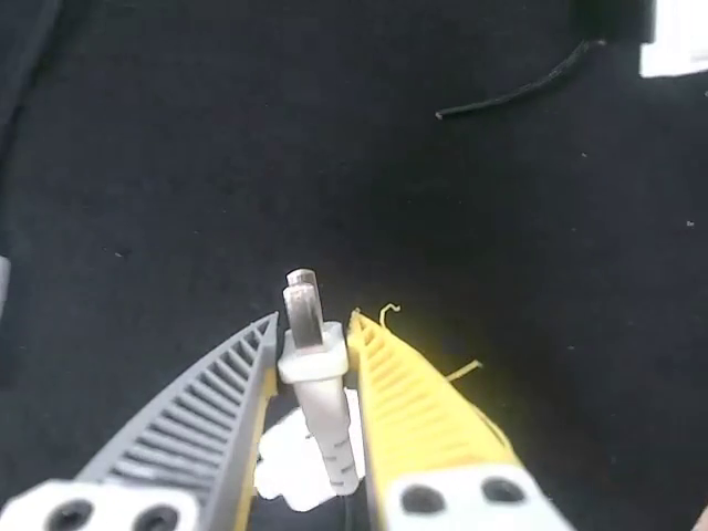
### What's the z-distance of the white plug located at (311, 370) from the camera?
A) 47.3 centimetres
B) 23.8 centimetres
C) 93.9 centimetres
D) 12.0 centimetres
D

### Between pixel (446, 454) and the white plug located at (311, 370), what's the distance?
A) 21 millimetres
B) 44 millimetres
B

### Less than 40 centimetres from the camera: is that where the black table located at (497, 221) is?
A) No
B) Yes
B

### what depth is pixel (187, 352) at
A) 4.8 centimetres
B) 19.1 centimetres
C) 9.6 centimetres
B

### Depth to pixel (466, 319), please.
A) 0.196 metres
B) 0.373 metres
A

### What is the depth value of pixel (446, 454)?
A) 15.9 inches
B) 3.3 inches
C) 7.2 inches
B

